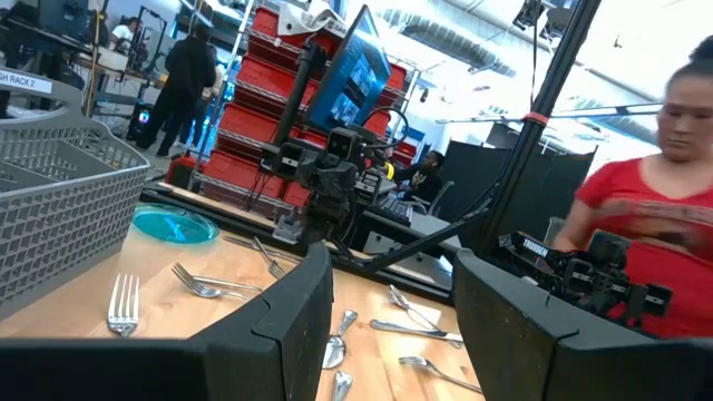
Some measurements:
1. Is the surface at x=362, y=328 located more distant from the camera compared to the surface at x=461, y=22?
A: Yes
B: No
B: No
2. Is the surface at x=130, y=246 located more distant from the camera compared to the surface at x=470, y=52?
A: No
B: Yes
A: No
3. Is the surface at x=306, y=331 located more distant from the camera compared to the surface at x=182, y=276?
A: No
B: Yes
A: No
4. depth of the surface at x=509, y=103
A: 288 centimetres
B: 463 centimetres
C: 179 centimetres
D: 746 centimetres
B: 463 centimetres
